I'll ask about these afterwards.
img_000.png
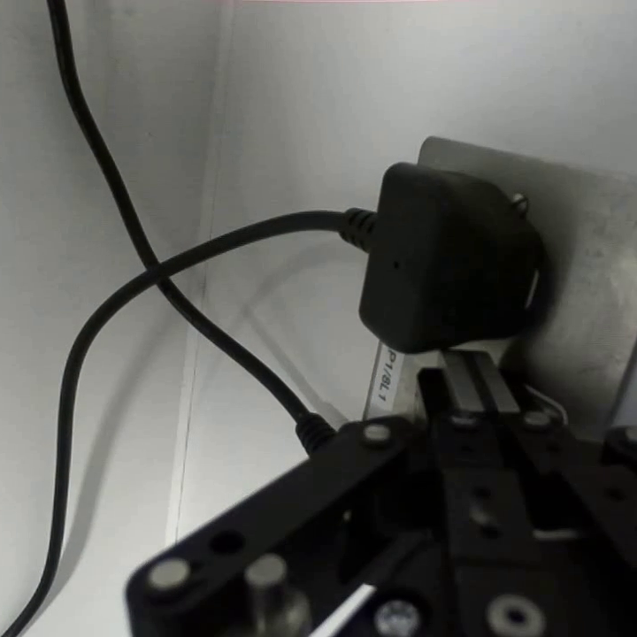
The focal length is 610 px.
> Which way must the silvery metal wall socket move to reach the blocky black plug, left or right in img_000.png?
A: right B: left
B
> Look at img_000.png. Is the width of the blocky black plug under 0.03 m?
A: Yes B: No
B
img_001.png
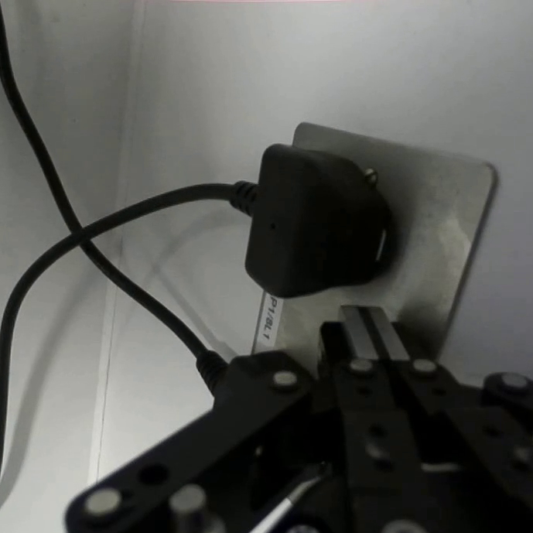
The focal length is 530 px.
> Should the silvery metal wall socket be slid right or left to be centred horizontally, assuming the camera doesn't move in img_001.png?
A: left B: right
A
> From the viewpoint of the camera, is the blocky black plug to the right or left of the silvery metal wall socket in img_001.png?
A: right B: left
B
